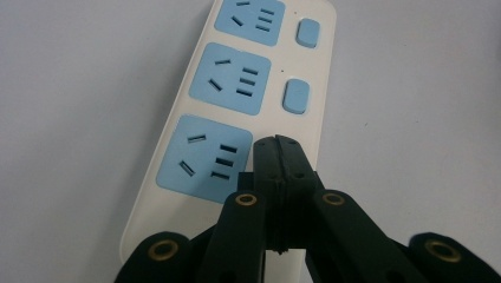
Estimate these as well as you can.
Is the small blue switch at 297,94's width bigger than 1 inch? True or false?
False

